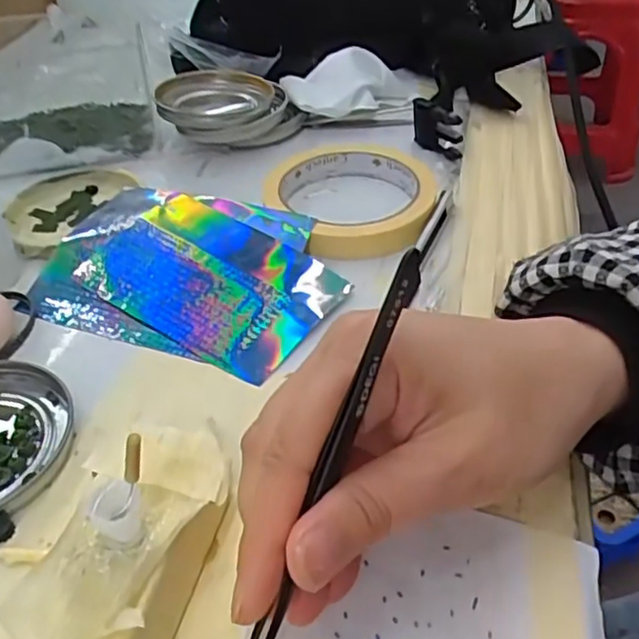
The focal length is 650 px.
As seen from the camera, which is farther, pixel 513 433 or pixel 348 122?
pixel 348 122

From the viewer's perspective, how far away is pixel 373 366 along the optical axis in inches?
6.85

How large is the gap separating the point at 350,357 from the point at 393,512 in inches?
1.70

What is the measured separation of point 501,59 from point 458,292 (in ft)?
0.822

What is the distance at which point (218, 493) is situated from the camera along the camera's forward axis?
0.197m

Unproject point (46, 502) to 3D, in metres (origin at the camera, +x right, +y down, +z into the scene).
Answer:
(-0.100, 0.067, 0.238)

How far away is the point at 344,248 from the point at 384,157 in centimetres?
8.5

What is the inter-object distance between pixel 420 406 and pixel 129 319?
6.91 inches

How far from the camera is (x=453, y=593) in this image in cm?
20.6

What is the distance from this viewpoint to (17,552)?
22.1 centimetres

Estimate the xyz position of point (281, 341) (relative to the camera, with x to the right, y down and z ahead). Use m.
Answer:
(-0.017, 0.010, 0.291)

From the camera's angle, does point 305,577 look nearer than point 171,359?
Yes

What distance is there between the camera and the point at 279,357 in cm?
28.6

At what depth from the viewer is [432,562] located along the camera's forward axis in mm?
214

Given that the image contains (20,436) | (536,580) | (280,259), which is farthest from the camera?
(280,259)

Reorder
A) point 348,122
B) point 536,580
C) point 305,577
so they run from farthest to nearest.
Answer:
point 348,122 → point 536,580 → point 305,577

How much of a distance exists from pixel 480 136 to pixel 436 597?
1.011ft

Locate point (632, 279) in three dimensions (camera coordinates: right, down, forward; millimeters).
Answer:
(102, -13, 211)

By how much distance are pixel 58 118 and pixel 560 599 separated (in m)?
0.443

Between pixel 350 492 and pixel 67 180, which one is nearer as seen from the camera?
pixel 350 492

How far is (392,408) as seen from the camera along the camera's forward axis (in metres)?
0.184

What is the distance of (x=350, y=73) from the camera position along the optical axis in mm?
463

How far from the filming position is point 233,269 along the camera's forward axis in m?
0.321
